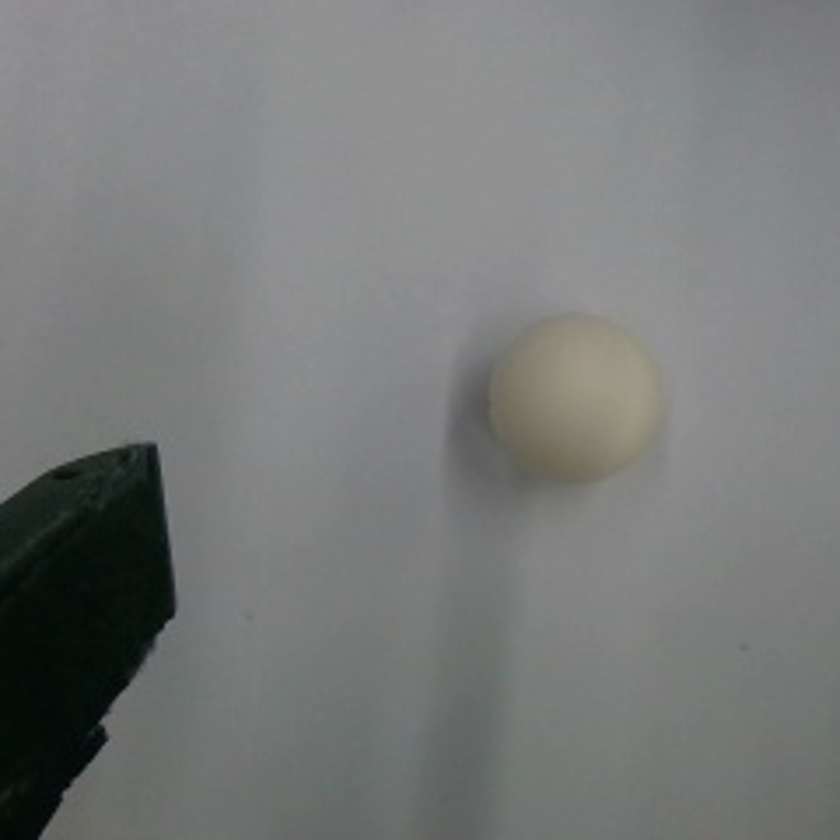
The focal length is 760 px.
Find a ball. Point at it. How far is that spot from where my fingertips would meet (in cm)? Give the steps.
Where the fingertips would meet: at (537, 470), depth ≈ 11.4 cm
Ball: at (575, 400), depth ≈ 16.7 cm
Forward = object depth - fingertip depth = 16.7 - 11.4 = 5.3 cm
Right of the fingertips ≈ 1.3 cm
Down from the fingertips ≈ -1.2 cm
Straight-line distance = √(forward² + right² + down²) = √(5.3² + 1.3² + (-1.2)²) = 5.6 cm
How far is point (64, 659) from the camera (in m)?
0.07
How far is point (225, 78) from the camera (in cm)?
21.5
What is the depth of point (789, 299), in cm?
21.1
